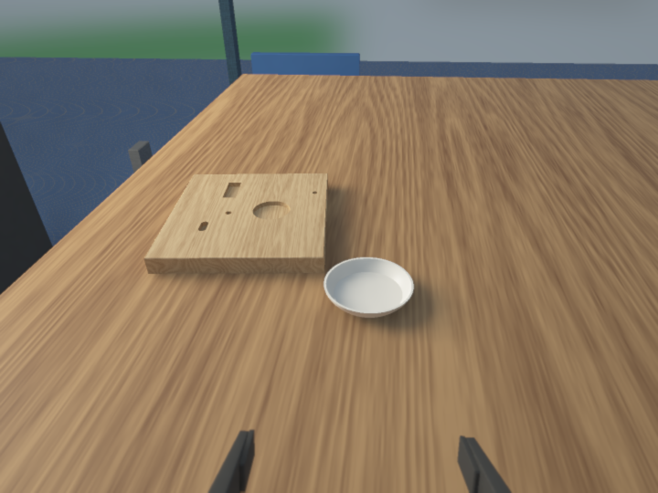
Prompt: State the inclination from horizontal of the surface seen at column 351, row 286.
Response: 0°

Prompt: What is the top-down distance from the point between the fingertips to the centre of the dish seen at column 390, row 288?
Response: 179 mm

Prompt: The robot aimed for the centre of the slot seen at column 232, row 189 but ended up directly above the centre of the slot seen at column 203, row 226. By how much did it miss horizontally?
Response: 71 mm

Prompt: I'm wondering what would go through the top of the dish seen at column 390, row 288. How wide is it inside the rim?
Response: 64 mm

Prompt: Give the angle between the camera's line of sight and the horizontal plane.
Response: 34°

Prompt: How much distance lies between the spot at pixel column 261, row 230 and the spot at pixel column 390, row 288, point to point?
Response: 125 mm

